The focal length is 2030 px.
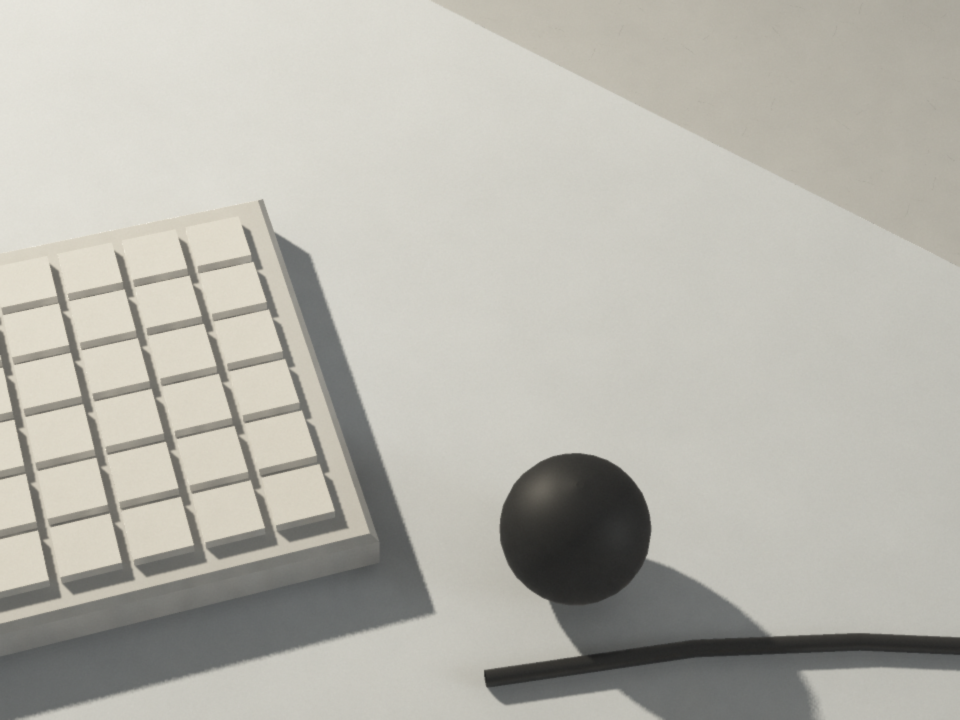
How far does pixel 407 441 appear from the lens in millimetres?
574

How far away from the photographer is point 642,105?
6.099 feet

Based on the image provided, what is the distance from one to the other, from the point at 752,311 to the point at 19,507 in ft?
0.729

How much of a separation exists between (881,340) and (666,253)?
0.231 feet

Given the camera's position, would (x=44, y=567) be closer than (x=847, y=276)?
Yes

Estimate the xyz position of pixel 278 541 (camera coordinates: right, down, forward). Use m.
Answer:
(-0.053, 0.048, 0.535)

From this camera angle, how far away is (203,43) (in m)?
0.676

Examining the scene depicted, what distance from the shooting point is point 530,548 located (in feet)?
1.698

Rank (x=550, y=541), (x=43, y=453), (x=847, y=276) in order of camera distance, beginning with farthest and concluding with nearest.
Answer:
(x=847, y=276), (x=43, y=453), (x=550, y=541)

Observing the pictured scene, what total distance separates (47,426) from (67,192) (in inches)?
4.16

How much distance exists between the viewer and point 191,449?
54.9 cm

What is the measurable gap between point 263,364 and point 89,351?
0.049 metres

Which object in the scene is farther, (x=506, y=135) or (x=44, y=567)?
(x=506, y=135)

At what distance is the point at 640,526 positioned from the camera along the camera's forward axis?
52.1 centimetres

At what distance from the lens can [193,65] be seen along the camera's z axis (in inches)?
26.34

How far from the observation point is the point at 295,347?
577 mm

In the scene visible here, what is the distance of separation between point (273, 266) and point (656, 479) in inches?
5.07

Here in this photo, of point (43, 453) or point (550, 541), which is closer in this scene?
point (550, 541)

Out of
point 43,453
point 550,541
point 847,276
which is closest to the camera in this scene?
point 550,541

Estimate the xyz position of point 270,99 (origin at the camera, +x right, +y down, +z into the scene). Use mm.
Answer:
(-68, -85, 660)

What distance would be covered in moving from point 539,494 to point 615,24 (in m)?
1.457

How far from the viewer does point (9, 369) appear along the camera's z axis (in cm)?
56.9

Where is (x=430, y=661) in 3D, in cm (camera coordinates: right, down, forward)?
(-1.3, 7.9, 52.9)
